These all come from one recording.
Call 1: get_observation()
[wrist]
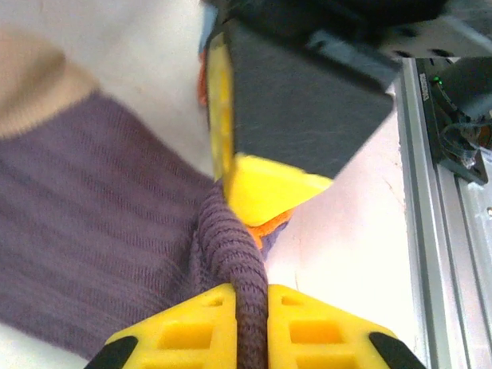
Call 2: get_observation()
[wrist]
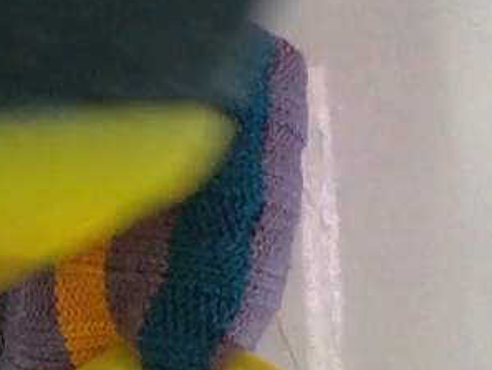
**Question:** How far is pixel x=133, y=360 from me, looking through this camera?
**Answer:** 8.5 centimeters.

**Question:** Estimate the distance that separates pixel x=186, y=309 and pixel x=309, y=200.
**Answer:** 5.5 centimeters.

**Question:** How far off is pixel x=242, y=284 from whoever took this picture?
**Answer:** 8.4 centimeters.

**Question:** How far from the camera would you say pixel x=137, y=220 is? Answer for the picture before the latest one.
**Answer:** 12.7 centimeters.

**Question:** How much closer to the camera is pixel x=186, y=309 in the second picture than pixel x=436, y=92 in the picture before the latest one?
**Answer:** 24.5 centimeters.

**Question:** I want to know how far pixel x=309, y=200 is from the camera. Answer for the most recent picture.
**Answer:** 13.1 centimeters.

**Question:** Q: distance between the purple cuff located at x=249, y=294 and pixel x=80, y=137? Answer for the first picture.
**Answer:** 9.9 centimeters.

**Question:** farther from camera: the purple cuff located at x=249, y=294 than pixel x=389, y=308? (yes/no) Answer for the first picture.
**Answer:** No.

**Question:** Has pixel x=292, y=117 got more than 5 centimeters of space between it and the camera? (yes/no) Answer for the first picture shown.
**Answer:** Yes.

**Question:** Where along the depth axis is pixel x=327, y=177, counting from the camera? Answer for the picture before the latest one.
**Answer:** 10.8 centimeters.

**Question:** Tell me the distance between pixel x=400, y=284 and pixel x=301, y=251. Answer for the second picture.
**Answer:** 2.1 centimeters.

